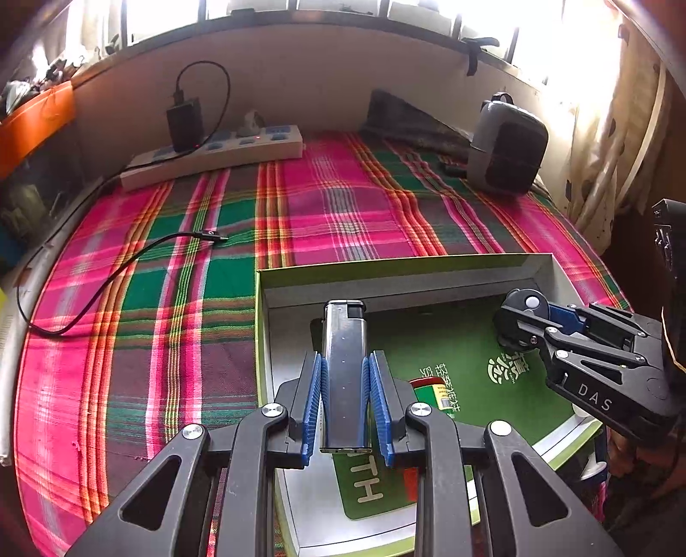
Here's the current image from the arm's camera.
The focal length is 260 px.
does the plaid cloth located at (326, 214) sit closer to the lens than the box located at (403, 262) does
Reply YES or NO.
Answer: NO
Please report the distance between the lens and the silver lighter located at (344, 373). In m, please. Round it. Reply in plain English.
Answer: The estimated depth of the silver lighter located at (344, 373) from the camera is 0.11 meters.
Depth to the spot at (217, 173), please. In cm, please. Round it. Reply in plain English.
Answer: Along the camera's viewing axis, the spot at (217, 173) is 27 centimeters out.
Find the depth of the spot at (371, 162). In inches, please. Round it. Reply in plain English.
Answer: Seen from the camera, the spot at (371, 162) lies at a depth of 12 inches.
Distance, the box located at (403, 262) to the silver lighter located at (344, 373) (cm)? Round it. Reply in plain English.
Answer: Straight-line distance, the box located at (403, 262) to the silver lighter located at (344, 373): 8 centimeters.
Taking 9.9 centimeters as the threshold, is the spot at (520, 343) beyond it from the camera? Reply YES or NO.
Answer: YES
